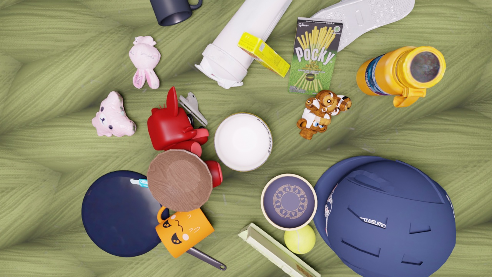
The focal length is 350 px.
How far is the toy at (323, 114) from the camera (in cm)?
70.7
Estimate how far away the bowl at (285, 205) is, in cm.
73.2
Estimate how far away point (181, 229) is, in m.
0.704
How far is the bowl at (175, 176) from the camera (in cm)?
61.9
